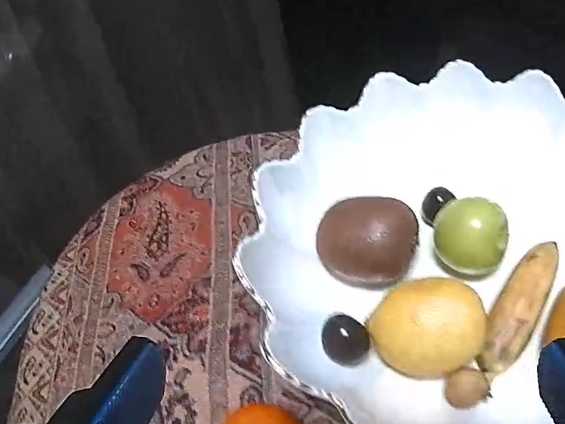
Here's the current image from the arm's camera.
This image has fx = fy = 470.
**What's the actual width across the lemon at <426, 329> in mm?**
60

